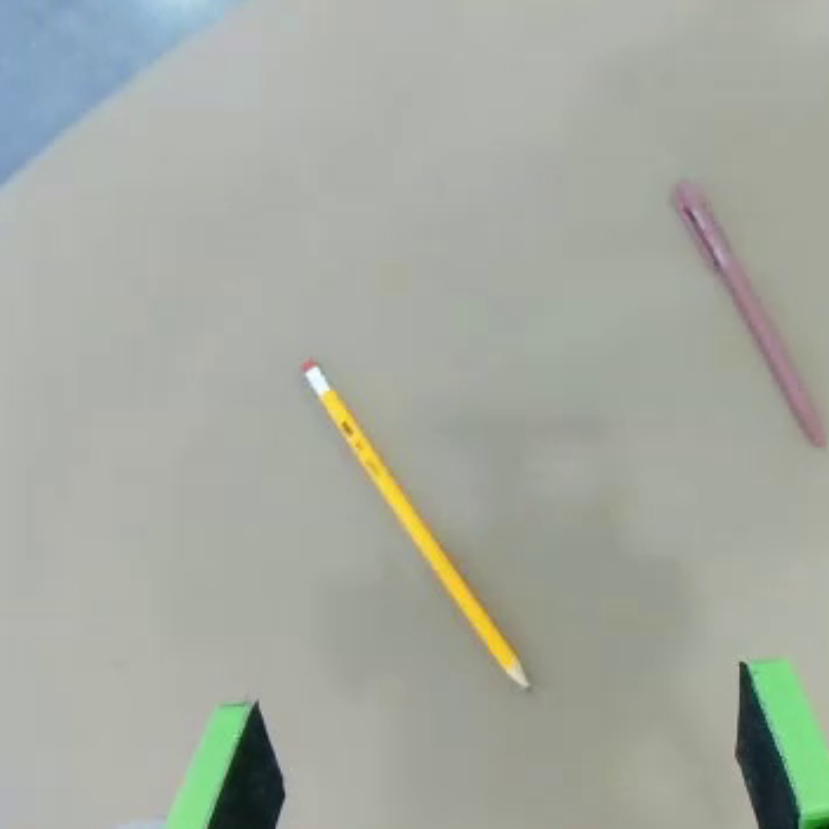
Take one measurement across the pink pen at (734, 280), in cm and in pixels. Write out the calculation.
Actual span ≈ 14.0 cm
Edges: (680, 185), (825, 439)
Span in the image = √((825 − 680)² + (439 − 185)²) = 292 px
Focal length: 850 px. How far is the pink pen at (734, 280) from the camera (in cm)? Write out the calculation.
Depth = focal length × actual span ÷ span in the image = 850 × 14.0 ÷ 292 = 40.8 cm
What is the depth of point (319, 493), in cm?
39.9
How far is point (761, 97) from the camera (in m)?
0.393
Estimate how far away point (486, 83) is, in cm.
40.2
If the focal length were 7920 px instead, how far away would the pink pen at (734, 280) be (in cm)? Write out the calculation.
Depth = focal length × actual span ÷ span in the image = 7920 × 14.0 ÷ 292 = 379.7 cm
